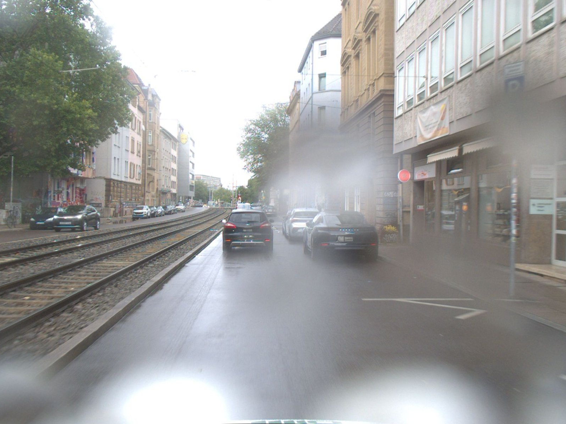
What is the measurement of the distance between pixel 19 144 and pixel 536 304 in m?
44.4

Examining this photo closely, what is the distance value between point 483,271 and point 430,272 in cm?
119

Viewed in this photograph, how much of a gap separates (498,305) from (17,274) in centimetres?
965

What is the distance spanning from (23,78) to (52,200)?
14734 mm

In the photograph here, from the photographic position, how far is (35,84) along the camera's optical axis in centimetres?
4140

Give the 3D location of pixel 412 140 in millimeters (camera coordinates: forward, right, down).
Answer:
(20901, 4700, -2468)

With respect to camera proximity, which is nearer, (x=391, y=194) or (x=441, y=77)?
(x=441, y=77)

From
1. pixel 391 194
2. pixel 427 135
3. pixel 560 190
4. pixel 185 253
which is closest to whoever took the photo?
pixel 560 190

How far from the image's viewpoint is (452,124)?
1680 cm

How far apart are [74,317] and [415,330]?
4.54m

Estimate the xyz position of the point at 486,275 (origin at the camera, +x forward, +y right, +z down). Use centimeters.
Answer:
(1219, 429, 128)

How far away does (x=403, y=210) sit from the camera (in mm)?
26076

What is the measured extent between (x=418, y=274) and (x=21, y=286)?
330 inches

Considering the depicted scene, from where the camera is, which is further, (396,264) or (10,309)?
(396,264)

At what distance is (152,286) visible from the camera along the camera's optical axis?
33.6 ft

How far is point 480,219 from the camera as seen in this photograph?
16.6 meters

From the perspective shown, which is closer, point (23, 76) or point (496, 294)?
point (496, 294)

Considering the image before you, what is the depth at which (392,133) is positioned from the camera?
2610 cm

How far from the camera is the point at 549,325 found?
762 centimetres

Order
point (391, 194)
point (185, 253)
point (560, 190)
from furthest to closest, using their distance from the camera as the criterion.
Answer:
1. point (391, 194)
2. point (185, 253)
3. point (560, 190)

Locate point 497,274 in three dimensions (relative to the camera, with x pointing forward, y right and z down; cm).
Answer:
(1249, 464, 128)

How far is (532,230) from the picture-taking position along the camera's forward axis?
13.6m

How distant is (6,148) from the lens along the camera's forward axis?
48.4 m
